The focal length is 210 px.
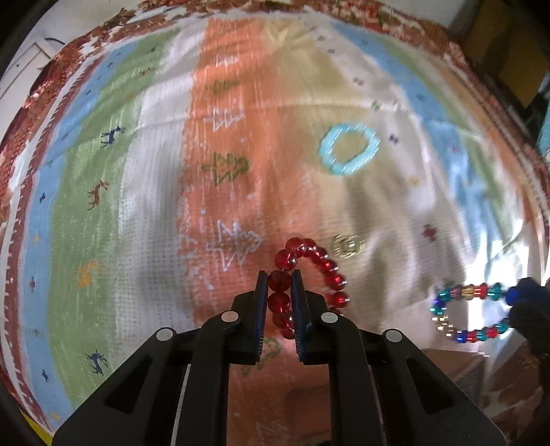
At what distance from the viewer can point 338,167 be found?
0.616ft

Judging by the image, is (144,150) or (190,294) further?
(144,150)

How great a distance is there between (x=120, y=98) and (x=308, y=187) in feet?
0.99

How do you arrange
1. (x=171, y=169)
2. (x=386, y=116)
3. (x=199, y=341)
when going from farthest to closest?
(x=386, y=116)
(x=171, y=169)
(x=199, y=341)

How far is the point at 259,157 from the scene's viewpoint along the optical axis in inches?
7.30

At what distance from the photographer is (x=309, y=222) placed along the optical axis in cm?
16.9

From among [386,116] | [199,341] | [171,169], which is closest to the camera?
[199,341]

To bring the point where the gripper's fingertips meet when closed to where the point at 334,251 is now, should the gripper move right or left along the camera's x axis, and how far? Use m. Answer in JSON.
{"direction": "right", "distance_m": 0.045}

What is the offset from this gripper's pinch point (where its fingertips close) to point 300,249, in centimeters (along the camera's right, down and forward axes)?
(1.4, -1.9, 0.7)

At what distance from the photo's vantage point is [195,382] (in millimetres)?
45

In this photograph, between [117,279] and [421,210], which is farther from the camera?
[421,210]

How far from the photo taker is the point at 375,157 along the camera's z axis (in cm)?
19.8

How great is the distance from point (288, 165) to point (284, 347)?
151mm

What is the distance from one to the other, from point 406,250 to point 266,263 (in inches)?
5.04

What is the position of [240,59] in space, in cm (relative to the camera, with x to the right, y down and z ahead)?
(-5.8, -25.0, 24.0)

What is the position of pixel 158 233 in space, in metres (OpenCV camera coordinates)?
(-0.096, 0.005, 0.150)

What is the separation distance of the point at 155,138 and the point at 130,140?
34 millimetres

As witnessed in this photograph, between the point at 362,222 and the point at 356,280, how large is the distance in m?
0.05

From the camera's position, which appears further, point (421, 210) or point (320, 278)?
point (421, 210)

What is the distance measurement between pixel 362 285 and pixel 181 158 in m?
0.20

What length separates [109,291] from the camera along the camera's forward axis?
5.00 inches

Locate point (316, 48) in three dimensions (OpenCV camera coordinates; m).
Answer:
(0.067, -0.320, 0.274)

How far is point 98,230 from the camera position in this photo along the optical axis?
14.4cm

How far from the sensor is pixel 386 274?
0.525 ft

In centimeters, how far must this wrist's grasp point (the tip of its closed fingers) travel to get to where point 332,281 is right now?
4.4

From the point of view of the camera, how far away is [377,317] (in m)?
0.15

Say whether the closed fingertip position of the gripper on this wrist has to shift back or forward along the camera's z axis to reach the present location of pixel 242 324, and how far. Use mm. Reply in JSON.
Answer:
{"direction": "back", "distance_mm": 53}
